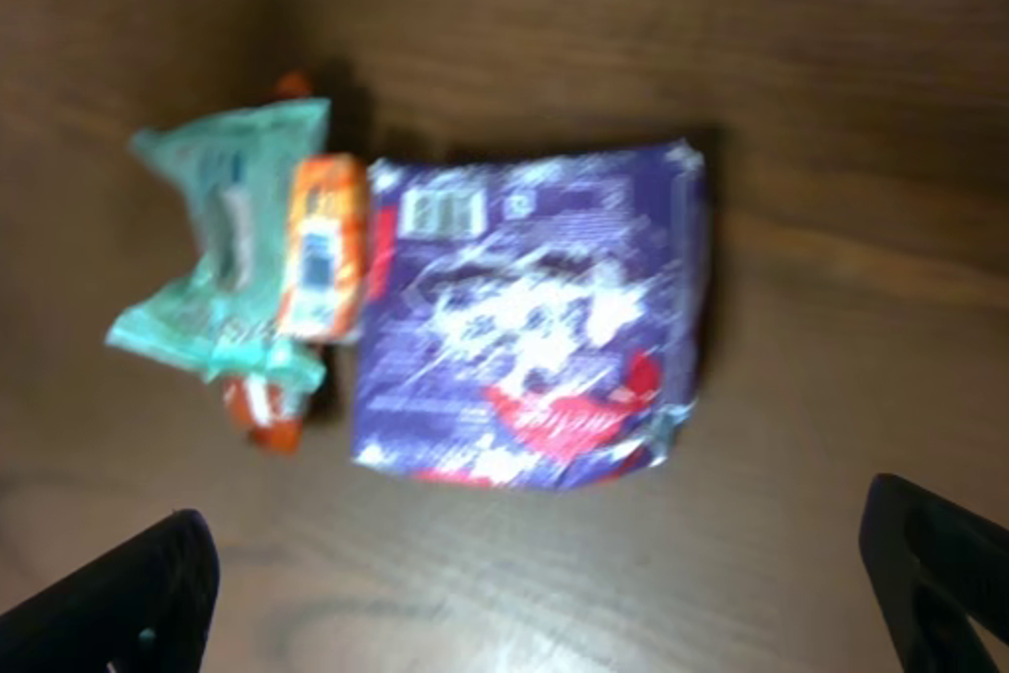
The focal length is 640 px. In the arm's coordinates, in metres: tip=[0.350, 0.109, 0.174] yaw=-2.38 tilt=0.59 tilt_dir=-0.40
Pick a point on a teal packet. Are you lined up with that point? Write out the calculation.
Teal packet: at (200, 327)
Spot straight below the gripper: (616, 458)
Offset right in the picture ≈ -0.169 m
Offset up in the picture ≈ 0.048 m
Picture right, in the arm's axes = (cos(yaw), sin(yaw)) = (cos(-2.38), sin(-2.38)) = (-0.724, -0.690)
Picture up, in the arm's axes = (-sin(yaw), cos(yaw)) = (0.690, -0.724)
Move = offset right × picture right + offset up × picture up = -0.169 × (-0.724, -0.690) + 0.048 × (0.690, -0.724) = (0.155, 0.082) m
Target = tip + move = (0.350, 0.109) + (0.155, 0.082) = (0.505, 0.191) m
Distance to move = √(0.155² + 0.082²) = 0.175 m
Lined up (within 0.02 m)? 0.175 ≥ 0.02, so no
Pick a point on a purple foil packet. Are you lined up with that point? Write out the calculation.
Purple foil packet: at (527, 349)
Spot straight below the gripper: (616, 458)
Offset right in the picture ≈ -0.028 m
Offset up in the picture ≈ 0.036 m
Picture right, in the arm's axes = (cos(yaw), sin(yaw)) = (cos(-2.38), sin(-2.38)) = (-0.724, -0.690)
Picture up, in the arm's axes = (-sin(yaw), cos(yaw)) = (0.690, -0.724)
Move = offset right × picture right + offset up × picture up = -0.028 × (-0.724, -0.690) + 0.036 × (0.690, -0.724) = (0.045, -0.007) m
Target = tip + move = (0.350, 0.109) + (0.045, -0.007) = (0.395, 0.102) m
Distance to move = √(0.045² + (-0.007)²) = 0.046 m
Lined up (within 0.02 m)? 0.046 ≥ 0.02, so no
